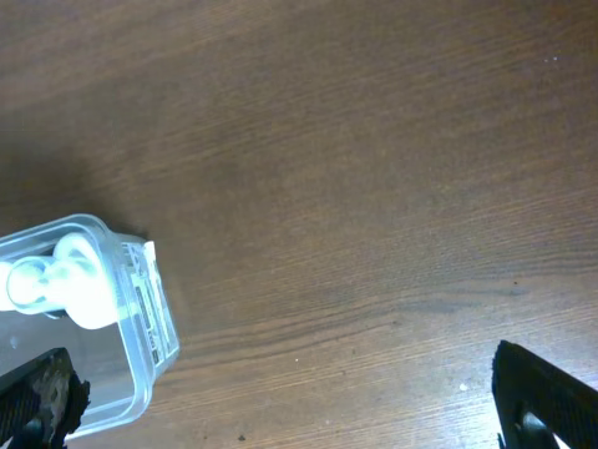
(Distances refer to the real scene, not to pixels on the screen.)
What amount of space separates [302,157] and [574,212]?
0.218 metres

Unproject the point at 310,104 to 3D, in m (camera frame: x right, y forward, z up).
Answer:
(0.009, 0.344, 0.102)

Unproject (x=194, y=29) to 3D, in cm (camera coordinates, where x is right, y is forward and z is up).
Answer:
(-9.3, 35.1, 17.3)

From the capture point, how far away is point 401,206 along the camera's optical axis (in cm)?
33.7

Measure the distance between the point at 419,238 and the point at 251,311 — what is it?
0.492ft

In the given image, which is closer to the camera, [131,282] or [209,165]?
[131,282]

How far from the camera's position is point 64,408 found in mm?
81

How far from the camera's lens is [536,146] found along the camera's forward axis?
1.099 ft

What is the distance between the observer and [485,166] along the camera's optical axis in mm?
336

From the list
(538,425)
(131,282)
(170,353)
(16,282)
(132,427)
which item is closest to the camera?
(538,425)

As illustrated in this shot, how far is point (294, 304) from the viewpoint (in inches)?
13.22

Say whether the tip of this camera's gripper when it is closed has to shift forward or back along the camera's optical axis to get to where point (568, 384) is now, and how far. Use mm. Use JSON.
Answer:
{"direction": "back", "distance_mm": 20}

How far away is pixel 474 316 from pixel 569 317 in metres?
0.071

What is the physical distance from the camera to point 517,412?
85 mm

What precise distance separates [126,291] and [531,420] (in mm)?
240

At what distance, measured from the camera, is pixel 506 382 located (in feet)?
0.291

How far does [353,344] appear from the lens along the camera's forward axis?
33.2cm

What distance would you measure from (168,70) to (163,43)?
0.086ft

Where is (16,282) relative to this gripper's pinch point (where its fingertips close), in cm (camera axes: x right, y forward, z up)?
(-16.1, 13.3, 0.0)

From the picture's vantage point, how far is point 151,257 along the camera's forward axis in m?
0.333

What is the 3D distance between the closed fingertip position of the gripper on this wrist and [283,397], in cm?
26.1

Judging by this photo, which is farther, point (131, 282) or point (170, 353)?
point (170, 353)

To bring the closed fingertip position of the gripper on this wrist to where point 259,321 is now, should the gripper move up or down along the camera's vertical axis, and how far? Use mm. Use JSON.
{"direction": "down", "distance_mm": 46}

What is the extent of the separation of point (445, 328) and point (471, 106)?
0.592 ft

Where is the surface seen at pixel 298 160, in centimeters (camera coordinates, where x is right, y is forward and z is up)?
(-0.1, 34.2, 5.4)

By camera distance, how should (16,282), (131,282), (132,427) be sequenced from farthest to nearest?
1. (132,427)
2. (131,282)
3. (16,282)

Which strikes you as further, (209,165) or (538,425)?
(209,165)
